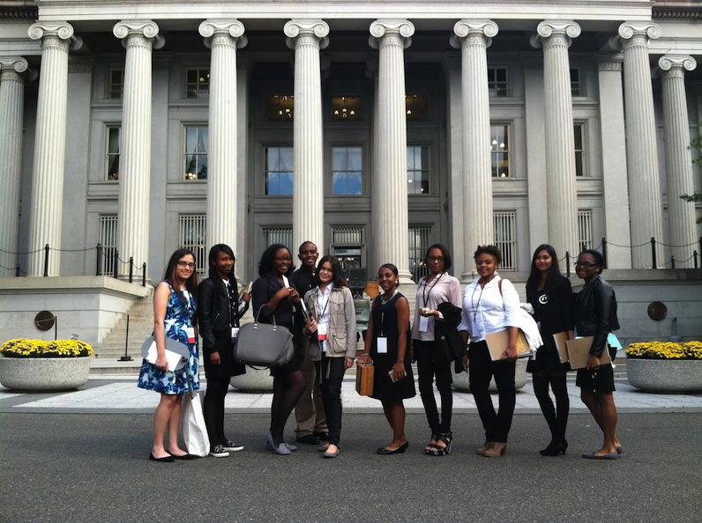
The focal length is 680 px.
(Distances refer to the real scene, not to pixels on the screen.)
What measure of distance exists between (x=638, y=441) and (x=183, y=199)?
25.3 metres

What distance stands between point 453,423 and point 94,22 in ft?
80.1

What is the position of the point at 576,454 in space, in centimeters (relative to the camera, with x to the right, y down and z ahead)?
(220, 189, 659)

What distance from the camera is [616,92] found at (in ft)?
98.6

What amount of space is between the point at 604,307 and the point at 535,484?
2.03 meters

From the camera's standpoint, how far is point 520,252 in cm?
2952

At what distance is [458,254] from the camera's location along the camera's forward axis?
28438 mm

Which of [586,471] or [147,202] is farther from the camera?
[147,202]

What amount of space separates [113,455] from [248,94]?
26628 mm

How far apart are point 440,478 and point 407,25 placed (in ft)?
77.5

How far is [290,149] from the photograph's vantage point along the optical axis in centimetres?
3266

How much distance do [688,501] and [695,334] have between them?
19702mm

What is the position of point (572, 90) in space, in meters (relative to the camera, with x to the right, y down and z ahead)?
(10.14, -7.84, 30.91)

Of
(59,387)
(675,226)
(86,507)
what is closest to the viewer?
(86,507)

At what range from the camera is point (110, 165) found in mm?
30219

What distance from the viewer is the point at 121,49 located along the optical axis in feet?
98.6

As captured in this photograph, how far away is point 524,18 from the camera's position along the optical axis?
26797 millimetres

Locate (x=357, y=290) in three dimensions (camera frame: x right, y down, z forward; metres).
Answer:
(0.24, 1.06, 25.02)

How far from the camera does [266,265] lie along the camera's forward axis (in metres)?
6.90

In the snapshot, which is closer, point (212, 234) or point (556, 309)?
point (556, 309)

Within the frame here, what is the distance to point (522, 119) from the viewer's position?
30.3m

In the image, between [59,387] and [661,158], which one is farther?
[661,158]

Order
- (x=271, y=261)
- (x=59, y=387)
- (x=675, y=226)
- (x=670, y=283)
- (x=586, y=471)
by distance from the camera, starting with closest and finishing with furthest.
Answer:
(x=586, y=471), (x=271, y=261), (x=59, y=387), (x=670, y=283), (x=675, y=226)
